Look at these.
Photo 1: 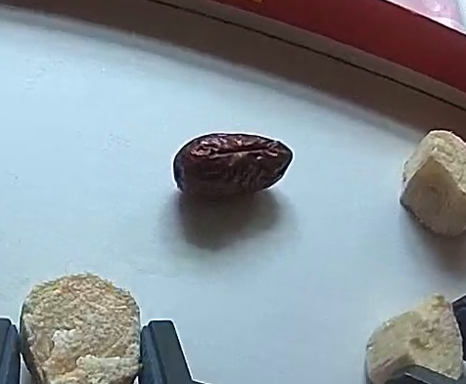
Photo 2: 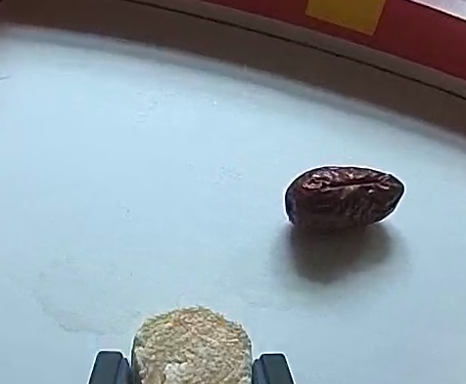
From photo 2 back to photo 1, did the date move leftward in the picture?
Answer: yes
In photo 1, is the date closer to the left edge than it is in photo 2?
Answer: yes
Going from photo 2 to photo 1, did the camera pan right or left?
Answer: right
